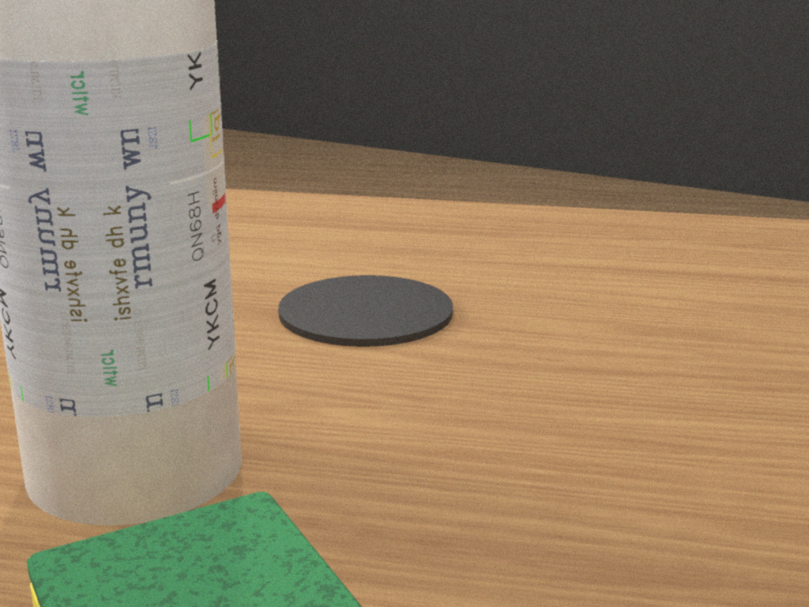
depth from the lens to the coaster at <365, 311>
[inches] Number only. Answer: 20.1
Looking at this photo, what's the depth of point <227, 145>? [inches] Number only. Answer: 157.3
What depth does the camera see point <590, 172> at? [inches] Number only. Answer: 141.2
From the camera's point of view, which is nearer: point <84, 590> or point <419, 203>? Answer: point <84, 590>
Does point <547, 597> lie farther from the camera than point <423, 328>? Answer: nope
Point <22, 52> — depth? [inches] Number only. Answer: 11.4
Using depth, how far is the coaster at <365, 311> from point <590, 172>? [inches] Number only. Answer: 125.2
